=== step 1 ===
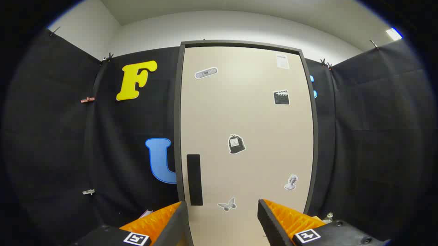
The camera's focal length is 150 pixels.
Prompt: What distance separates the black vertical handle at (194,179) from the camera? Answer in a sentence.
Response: That's 35.4 centimetres.

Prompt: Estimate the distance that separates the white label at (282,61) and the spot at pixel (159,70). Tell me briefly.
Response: approx 73.3 centimetres

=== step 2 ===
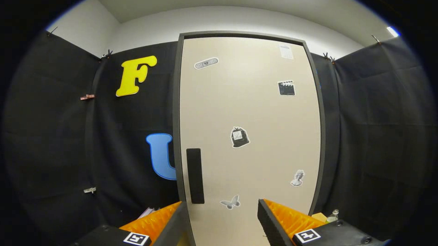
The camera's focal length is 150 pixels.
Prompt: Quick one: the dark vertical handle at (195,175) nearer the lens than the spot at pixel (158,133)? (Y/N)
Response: Y

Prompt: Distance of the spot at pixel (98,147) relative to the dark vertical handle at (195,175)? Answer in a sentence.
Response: That's roughly 79.0 centimetres.

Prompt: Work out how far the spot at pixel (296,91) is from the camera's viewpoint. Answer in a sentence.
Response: The spot at pixel (296,91) sits about 35.5 centimetres away.

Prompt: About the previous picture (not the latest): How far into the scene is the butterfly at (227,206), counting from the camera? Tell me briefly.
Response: 34.3 centimetres from the camera.

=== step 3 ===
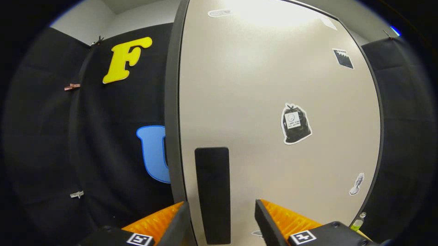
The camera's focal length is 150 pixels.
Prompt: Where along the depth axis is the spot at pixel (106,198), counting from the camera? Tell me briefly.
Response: Depth: 53.5 centimetres.

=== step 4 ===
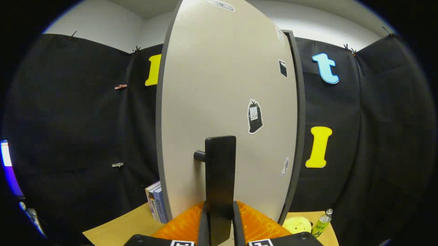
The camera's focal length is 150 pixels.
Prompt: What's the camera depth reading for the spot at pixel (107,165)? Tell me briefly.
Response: Roughly 80.1 centimetres.

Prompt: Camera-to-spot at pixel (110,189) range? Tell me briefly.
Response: 77.3 centimetres or so.

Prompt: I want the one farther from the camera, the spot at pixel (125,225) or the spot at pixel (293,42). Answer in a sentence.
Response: That's the spot at pixel (125,225).

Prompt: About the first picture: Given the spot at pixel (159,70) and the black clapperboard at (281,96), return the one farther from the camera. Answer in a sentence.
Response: It's the spot at pixel (159,70).

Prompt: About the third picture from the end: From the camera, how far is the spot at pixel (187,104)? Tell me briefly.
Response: Roughly 36.0 centimetres.

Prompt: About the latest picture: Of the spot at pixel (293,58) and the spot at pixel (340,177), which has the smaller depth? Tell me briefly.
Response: The spot at pixel (293,58), it seems.

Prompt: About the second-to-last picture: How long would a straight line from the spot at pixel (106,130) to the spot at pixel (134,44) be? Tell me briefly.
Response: approx 54.1 centimetres

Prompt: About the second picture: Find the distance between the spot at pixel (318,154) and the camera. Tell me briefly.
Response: Estimated at 33.8 centimetres.

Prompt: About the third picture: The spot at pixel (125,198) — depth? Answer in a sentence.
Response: I'd say 56.5 centimetres.

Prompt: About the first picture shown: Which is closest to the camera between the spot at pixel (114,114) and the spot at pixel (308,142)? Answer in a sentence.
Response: Pretty sure it's the spot at pixel (308,142).

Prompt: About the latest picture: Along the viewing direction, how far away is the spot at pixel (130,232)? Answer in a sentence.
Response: That's 41.6 centimetres.

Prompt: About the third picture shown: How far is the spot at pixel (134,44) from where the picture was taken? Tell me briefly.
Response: 62.3 centimetres.

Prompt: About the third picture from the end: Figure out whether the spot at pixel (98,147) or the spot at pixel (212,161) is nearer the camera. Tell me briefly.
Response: Should be the spot at pixel (212,161).

